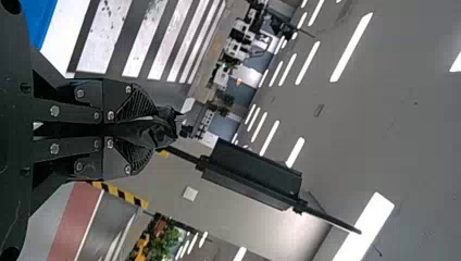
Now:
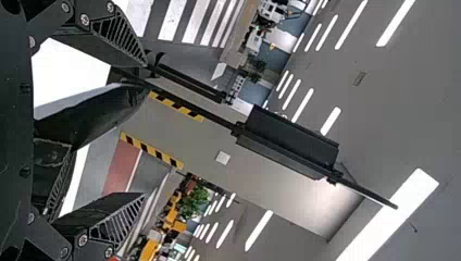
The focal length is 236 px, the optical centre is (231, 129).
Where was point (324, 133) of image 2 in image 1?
[290, 163]
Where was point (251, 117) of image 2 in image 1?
[216, 151]
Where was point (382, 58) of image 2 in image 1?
[336, 91]
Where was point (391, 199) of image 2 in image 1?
[356, 225]
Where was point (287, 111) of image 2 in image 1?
[255, 143]
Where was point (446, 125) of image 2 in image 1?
[394, 150]
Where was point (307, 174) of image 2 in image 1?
[274, 205]
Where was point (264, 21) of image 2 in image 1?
[230, 59]
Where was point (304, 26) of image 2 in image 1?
[268, 63]
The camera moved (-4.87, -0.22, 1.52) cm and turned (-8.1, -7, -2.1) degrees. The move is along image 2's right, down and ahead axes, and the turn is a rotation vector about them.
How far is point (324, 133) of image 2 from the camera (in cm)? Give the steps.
In image 1: (290, 163)
Lens distortion: small
With the camera's turn undone = (290, 163) rotated by (8.1, 7, 2.1) degrees = (320, 133)
Disparity in x = 320 - 324 = -4 px, too small to triangulate
Depth ~ 417.9 cm
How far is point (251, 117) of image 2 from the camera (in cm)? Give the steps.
In image 1: (216, 151)
Lens distortion: small
With the camera's turn undone = (216, 151) rotated by (8.1, 7, 2.1) degrees = (245, 117)
Disparity in x = 245 - 251 = -6 px, too small to triangulate
Depth ~ 168.3 cm
